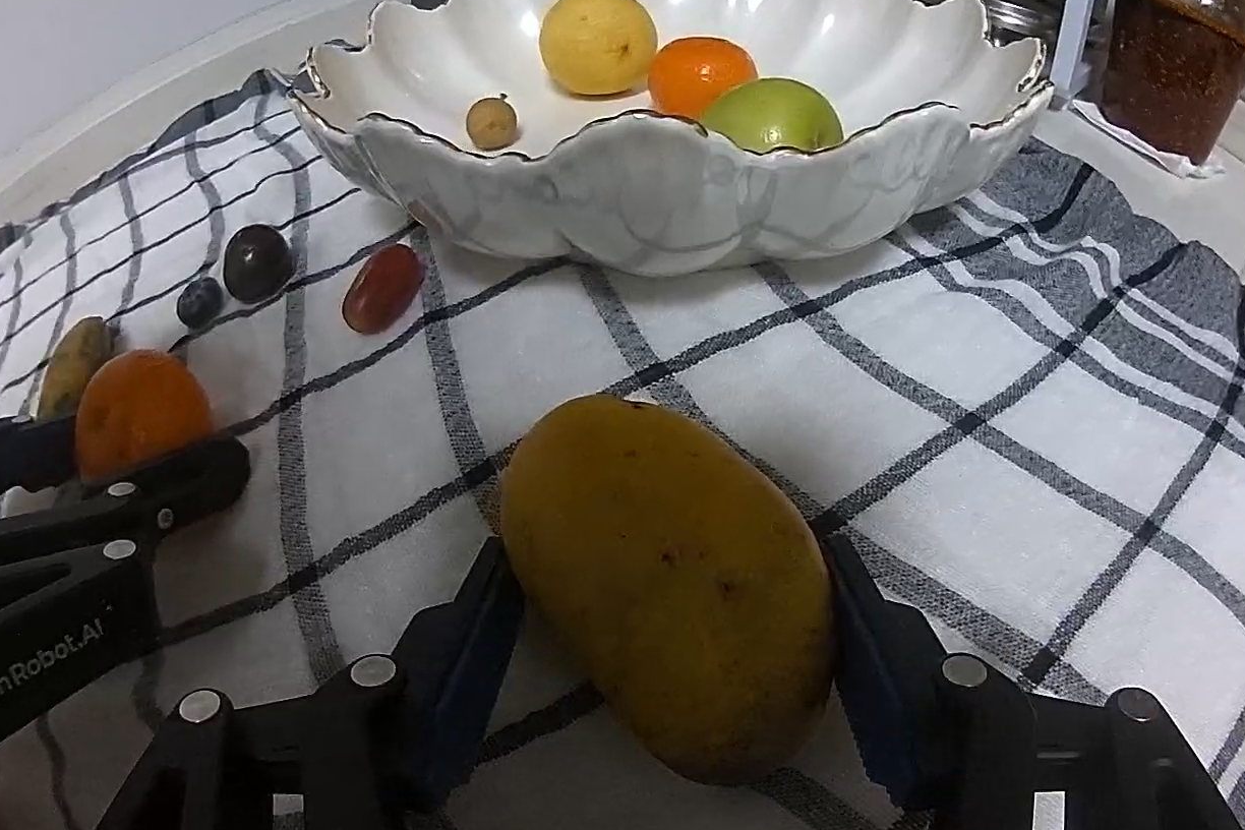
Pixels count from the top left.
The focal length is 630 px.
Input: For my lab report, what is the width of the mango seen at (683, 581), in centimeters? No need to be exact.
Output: 5 centimeters
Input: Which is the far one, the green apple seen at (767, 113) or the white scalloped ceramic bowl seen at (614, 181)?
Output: The green apple
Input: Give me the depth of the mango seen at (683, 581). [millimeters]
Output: 93 millimeters
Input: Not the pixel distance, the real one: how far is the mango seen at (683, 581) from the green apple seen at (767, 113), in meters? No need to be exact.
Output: 0.14 meters
